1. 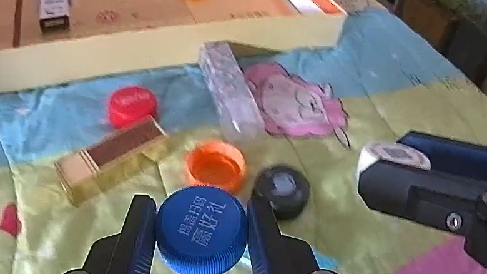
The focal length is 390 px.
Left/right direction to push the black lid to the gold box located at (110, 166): left.
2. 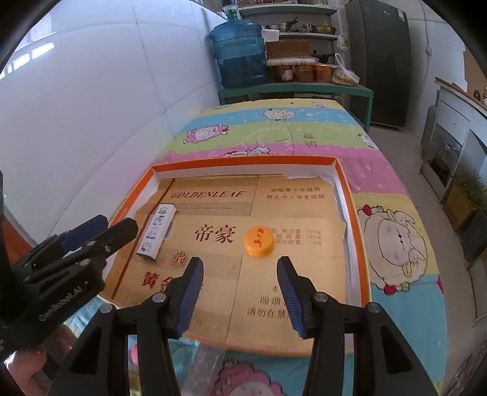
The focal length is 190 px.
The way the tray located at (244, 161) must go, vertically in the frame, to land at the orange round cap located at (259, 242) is down.
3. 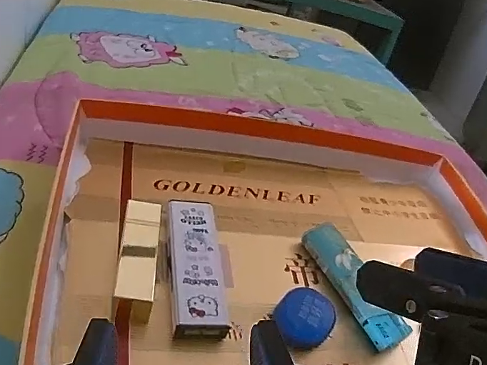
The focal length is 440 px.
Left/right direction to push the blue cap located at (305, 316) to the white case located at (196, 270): left.
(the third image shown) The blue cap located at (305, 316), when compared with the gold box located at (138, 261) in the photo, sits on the right.
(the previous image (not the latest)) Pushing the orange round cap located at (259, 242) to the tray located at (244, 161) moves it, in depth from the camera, farther
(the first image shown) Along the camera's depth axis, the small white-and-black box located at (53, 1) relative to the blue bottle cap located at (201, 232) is farther.
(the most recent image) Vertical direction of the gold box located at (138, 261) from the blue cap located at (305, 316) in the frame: up
